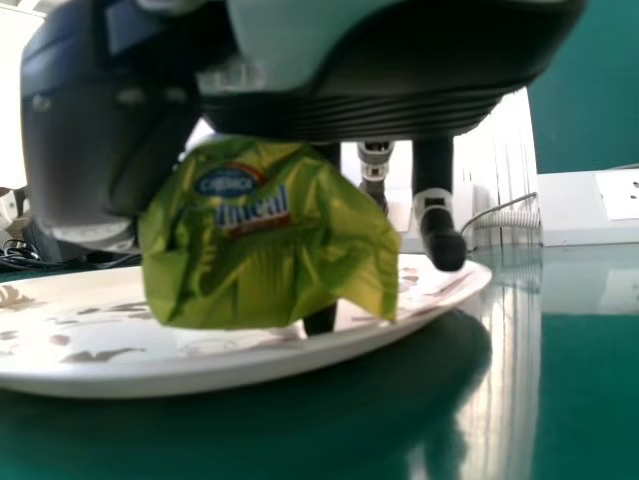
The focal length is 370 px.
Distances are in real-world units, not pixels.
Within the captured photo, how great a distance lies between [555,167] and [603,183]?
0.291 ft

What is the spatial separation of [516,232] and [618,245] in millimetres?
151

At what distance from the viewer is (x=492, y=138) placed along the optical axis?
54.1cm

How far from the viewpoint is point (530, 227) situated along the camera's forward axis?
478 mm

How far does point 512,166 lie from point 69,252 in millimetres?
722

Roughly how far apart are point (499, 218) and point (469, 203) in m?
0.048

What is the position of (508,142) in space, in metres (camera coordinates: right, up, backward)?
(0.255, 0.149, -0.530)

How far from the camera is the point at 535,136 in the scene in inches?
20.19

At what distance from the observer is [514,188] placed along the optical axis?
1.738ft

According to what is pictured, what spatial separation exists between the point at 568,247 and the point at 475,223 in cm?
12.9

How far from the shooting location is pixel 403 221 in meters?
0.517

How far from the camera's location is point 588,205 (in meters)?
0.417

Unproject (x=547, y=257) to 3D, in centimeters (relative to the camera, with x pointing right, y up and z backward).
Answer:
(20.4, -1.7, -34.0)

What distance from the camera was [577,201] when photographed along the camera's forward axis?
16.94 inches

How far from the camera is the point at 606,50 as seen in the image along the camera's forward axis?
17.62 inches

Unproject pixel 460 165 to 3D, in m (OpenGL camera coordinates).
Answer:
(0.188, 0.117, -0.566)

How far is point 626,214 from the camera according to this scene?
0.379 metres
